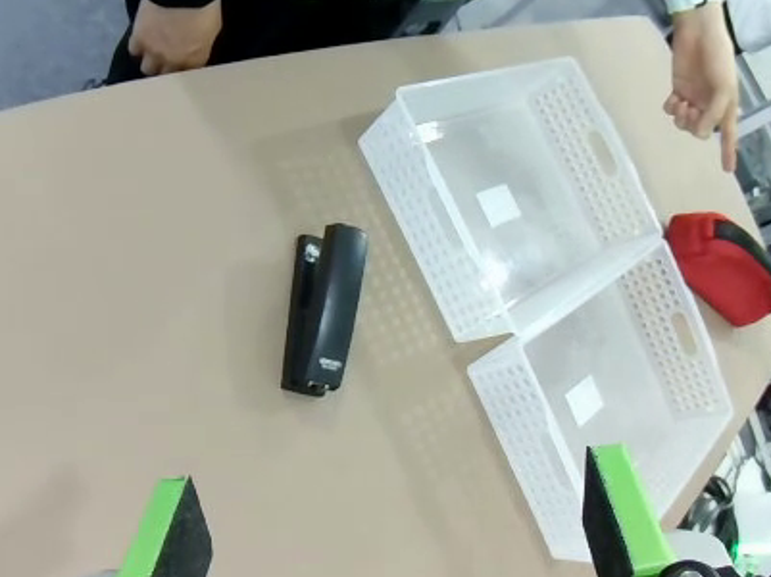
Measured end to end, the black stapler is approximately 4.6 in.
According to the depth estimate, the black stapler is 18.2 in from the camera.
